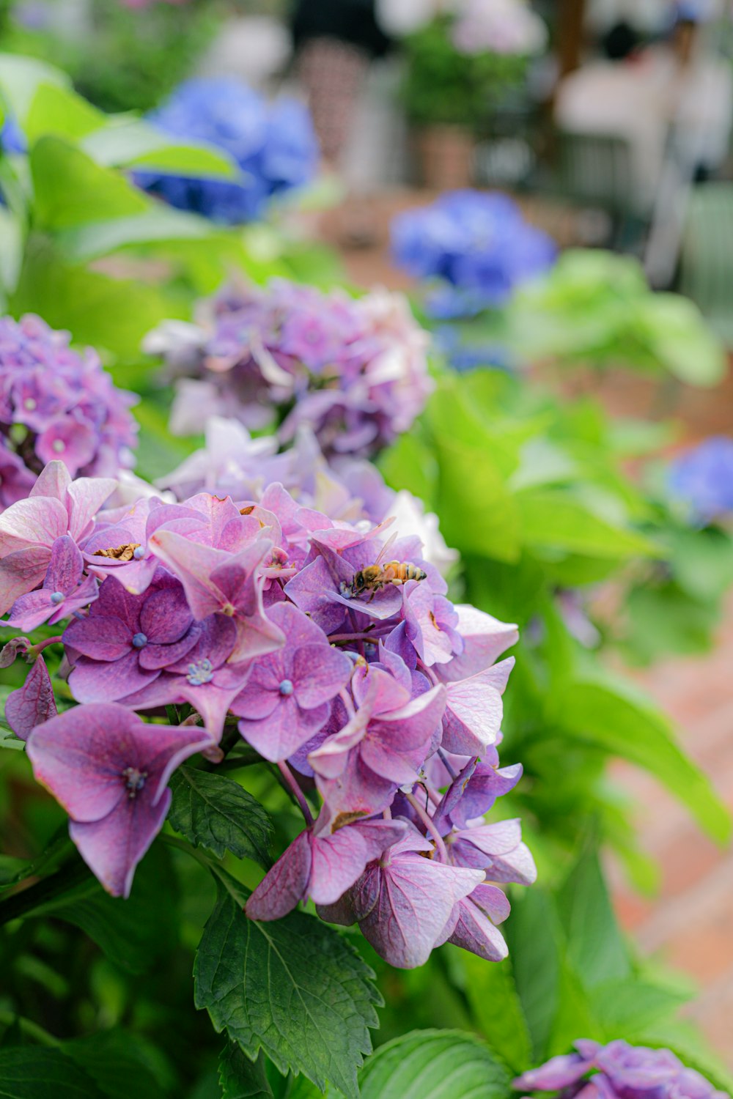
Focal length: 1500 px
Q1. Width across the flower pot, please. Round it. Answer in a sentence.
A1. I'd say 0.2 m.

Q2. If you measured from the camera, would the flower pot or the blue flower cluster in background at (245, 140) be closer? Answer in a sentence.
A2. The closer one is the blue flower cluster in background.

Q3. Measured side to side, is the blue flower cluster in background at (245, 140) larger than 0.06 m? Reply YES or NO.
A3. YES

